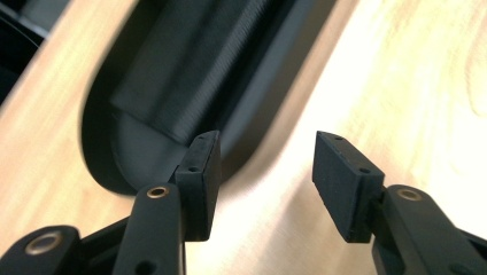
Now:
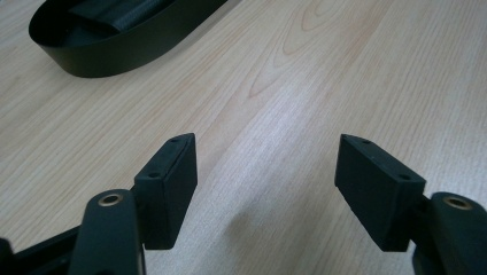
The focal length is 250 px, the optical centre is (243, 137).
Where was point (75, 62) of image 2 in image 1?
hidden
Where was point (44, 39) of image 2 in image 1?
[99, 155]
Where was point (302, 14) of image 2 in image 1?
[463, 74]
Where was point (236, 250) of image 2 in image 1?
out of view
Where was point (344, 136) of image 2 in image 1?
on the gripper
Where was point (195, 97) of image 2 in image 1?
[324, 258]
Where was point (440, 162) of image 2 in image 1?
out of view
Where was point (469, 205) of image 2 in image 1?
on the gripper
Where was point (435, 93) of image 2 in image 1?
out of view
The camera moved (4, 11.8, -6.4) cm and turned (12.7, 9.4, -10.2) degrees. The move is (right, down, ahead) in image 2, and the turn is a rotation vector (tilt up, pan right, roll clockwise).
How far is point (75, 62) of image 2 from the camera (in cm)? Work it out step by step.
In image 1: hidden, so can't triangulate
Depth: about 19.8 cm
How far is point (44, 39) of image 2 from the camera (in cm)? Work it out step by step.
In image 1: (99, 155)
Lens distortion: small
With the camera's turn undone = (99, 155) rotated by (-12.7, -9.4, 10.2) degrees = (26, 184)
Parallax in y = 184 - 39 = 145 px
Pixels from centre = 184 - 137 = 47 px
Depth = (focal length * move down - pixels from centre * move ahead) / parallax = (250 * 11.8 - 47 * (-6.4)) / 145 = (2950 - (-300.8)) / 145 = 3250.8 / 145 = 22.4 cm
